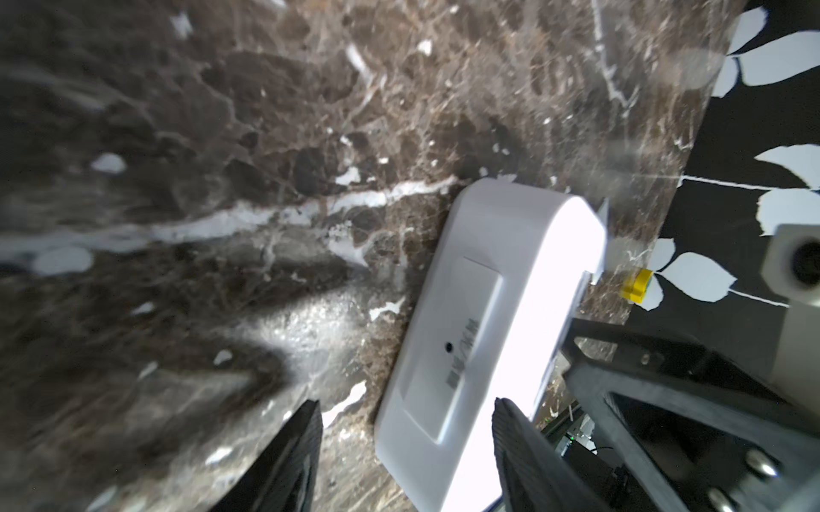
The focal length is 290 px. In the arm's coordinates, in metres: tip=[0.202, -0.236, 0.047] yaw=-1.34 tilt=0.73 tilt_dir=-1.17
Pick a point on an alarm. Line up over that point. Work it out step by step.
Alarm: at (478, 329)
Spot straight below the gripper: (350, 358)
Offset right in the picture ≈ 0.034 m
Offset up in the picture ≈ 0.018 m
Picture right, in the arm's axes = (cos(yaw), sin(yaw)) = (cos(-1.34), sin(-1.34)) = (0.229, -0.973)
Picture up, in the arm's axes = (-sin(yaw), cos(yaw)) = (0.973, 0.229)
Move = offset right · picture right + offset up · picture up = 0.034 · (0.229, -0.973) + 0.018 · (0.973, 0.229) = (0.025, -0.029) m
Target = tip + move = (0.202, -0.236) + (0.025, -0.029) = (0.227, -0.265) m
Length of the move = √(0.025² + (-0.029)²) = 0.038 m
Lined up already (within 0.02 m)? 0.038 ≥ 0.02, so no
